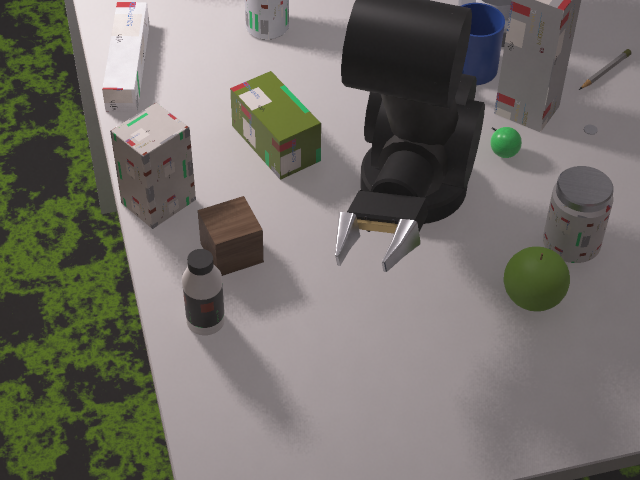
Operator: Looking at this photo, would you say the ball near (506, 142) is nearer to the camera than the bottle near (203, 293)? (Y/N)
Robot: N.
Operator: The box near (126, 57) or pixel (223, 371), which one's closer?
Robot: Pixel (223, 371).
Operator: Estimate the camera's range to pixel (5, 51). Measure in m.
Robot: 2.96m.
